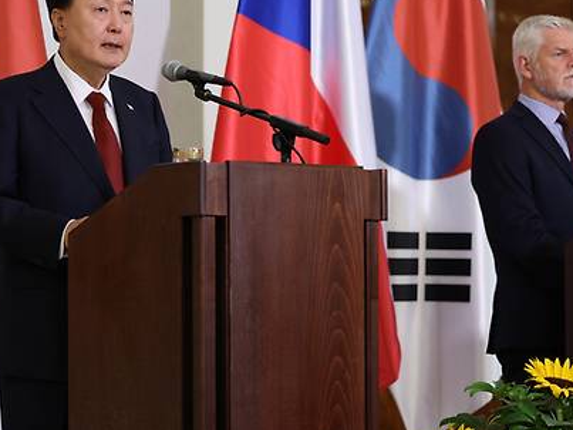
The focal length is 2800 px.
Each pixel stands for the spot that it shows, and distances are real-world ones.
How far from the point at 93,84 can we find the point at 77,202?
34 centimetres

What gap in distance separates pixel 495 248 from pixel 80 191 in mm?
2158

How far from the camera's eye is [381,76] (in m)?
9.34

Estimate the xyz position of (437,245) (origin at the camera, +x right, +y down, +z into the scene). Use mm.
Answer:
(498, 101, 9231)

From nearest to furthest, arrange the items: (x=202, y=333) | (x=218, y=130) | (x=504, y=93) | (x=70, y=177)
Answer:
(x=202, y=333) < (x=70, y=177) < (x=218, y=130) < (x=504, y=93)

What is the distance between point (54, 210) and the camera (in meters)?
5.68

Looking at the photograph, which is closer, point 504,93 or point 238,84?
point 238,84

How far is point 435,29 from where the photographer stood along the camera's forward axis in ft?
30.9

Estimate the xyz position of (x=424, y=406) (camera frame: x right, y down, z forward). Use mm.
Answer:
(451, 625, 9141)

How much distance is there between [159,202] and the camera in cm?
464

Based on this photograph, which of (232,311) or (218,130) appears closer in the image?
(232,311)

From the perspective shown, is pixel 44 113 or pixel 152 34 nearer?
pixel 44 113

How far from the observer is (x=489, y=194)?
761 centimetres

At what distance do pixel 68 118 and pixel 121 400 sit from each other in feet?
3.67

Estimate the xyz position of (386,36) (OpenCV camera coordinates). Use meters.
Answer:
(0.33, -0.60, 9.38)

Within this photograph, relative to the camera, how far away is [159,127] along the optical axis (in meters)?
6.14

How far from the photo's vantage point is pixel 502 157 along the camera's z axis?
24.8 ft

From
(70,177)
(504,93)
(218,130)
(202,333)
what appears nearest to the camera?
(202,333)

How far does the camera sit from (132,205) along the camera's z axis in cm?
473

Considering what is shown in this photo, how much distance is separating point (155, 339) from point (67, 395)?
857mm

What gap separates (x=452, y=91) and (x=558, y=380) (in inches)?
163

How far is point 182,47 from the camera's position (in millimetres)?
9953

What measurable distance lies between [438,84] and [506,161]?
1.79 m
